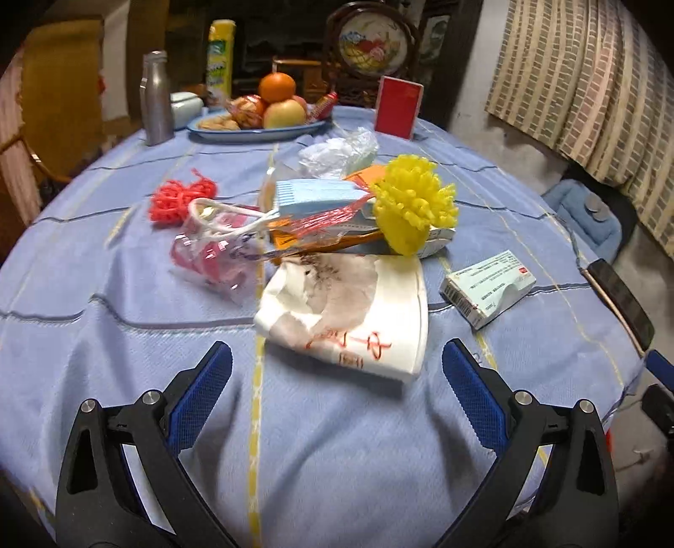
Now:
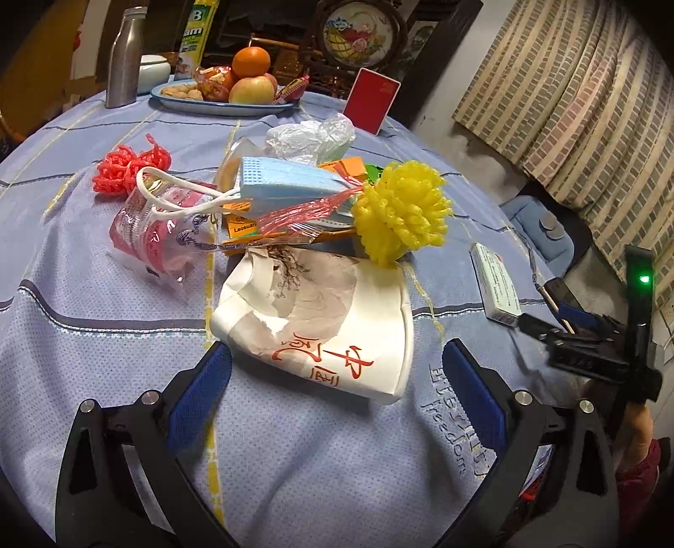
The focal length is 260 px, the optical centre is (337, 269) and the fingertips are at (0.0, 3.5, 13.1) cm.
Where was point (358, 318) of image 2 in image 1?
[380, 308]
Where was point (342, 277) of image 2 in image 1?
[365, 273]
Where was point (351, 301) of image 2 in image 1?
[374, 293]
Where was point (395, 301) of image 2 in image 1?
[412, 288]
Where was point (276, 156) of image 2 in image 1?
[309, 175]
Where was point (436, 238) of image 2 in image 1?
[444, 220]
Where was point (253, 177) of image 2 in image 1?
[287, 198]
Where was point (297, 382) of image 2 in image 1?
[330, 369]
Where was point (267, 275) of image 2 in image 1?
[299, 280]
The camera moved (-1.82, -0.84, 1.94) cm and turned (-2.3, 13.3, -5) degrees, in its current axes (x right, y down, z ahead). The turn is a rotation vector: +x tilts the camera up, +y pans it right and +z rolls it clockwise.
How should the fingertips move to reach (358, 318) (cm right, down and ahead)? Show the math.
Match in image 1: (380, 308)
Lens distortion: small
Corrected for the turn = (380, 308) rotated by (2.3, -13.3, 5) degrees = (316, 298)
Shift in x = 316 - 358 = -42 px
Pixels from centre = 316 - 337 = -21 px
Depth = (focal length * move right - pixels from centre * move ahead) / shift = (260 * (-1.82) - (-21) * 1.94) / (-42) = (-473.2 - (-40.74)) / (-42) = -432.46 / (-42) = 10.3 cm
Right of the camera = (x - centre x) * depth / focal length = (358 - 337) * 10.3 / 260 = 0.8 cm
Down from the camera = (y - centre y) * depth / focal length = (318 - 269) * 10.3 / 260 = 1.9 cm
From the fingertips = (right, down, depth) - fingertips = (0.8, 1.9, 10.3) - (0.0, 3.5, 13.1) = (0.8, -1.6, -2.8) cm
Between the fingers? no
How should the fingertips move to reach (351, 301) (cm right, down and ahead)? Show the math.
Match in image 1: (374, 293)
Lens distortion: small
Corrected for the turn = (374, 293) rotated by (2.3, -13.3, 5) degrees = (312, 283)
Shift in x = 312 - 351 = -39 px
Pixels from centre = 312 - 337 = -25 px
Depth = (focal length * move right - pixels from centre * move ahead) / shift = (260 * (-1.82) - (-25) * 1.94) / (-39) = (-473.2 - (-48.5)) / (-39) = -424.7 / (-39) = 10.9 cm
Right of the camera = (x - centre x) * depth / focal length = (351 - 337) * 10.9 / 260 = 0.6 cm
Down from the camera = (y - centre y) * depth / focal length = (301 - 269) * 10.9 / 260 = 1.3 cm
From the fingertips = (right, down, depth) - fingertips = (0.6, 1.3, 10.9) - (0.0, 3.5, 13.1) = (0.6, -2.2, -2.2) cm
Between the fingers? no
